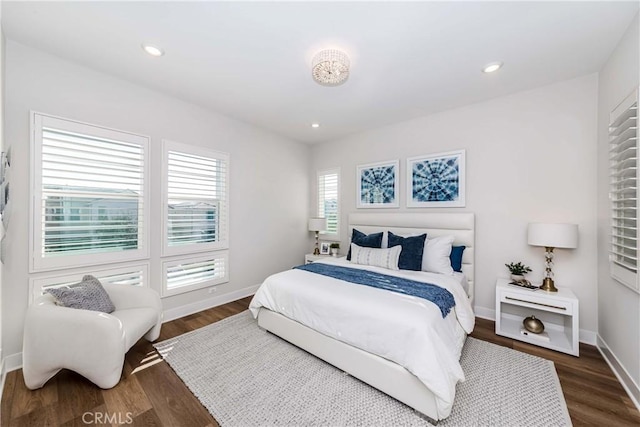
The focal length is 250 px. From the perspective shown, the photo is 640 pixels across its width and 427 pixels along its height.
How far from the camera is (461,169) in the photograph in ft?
10.7

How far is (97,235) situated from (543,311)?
485cm

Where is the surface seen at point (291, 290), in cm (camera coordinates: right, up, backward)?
(-28, -77, -246)

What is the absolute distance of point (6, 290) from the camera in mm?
2064

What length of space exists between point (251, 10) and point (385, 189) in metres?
2.91

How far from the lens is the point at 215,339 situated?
2.60 meters

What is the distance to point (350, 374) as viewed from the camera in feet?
6.57

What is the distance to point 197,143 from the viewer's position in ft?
10.9

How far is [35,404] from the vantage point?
170 cm

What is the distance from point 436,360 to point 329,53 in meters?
2.44

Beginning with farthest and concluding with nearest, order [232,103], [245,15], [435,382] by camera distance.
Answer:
[232,103] → [245,15] → [435,382]

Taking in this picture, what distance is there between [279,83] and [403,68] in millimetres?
1294

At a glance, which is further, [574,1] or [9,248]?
[9,248]

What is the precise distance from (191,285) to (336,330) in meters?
2.21

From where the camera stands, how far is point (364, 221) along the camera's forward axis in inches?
163

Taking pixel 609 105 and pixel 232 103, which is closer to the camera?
pixel 609 105

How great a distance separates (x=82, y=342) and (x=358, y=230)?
3334 mm

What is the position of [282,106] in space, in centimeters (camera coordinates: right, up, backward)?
(-50, 142, -329)

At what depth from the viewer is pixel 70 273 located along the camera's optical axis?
2.36m

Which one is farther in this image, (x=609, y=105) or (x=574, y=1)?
(x=609, y=105)

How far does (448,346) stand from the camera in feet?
5.92

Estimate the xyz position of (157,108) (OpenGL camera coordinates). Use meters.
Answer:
(-1.94, 1.25, -2.95)

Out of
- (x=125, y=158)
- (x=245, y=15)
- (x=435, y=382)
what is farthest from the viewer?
(x=125, y=158)
